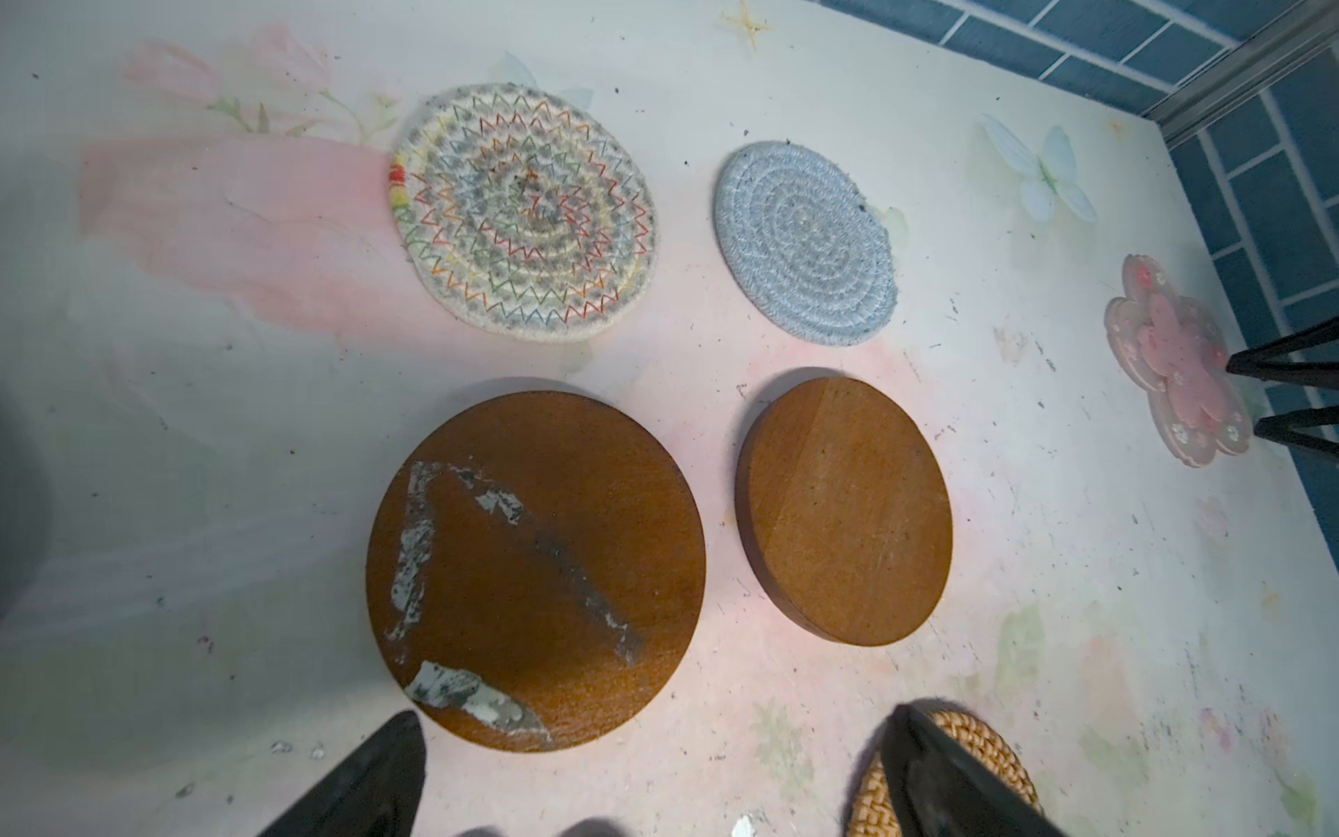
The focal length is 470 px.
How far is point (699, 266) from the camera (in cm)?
21.5
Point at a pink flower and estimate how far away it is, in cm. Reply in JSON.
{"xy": [164, 68], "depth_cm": 15.4}
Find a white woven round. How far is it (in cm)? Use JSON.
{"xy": [523, 207], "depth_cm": 18.6}
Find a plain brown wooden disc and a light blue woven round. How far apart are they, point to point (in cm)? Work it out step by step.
Plain brown wooden disc: at (560, 579), depth ≈ 15.5 cm
Light blue woven round: at (806, 251), depth ≈ 23.7 cm
Offset across the image ≈ 17.2 cm
Depth offset = 23.7 − 15.5 = 8.2 cm
Straight-line distance = √(offset across the image² + depth offset²) = √(17.2² + 8.2²) = 19.1 cm
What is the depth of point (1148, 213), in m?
0.394
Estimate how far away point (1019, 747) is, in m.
0.219
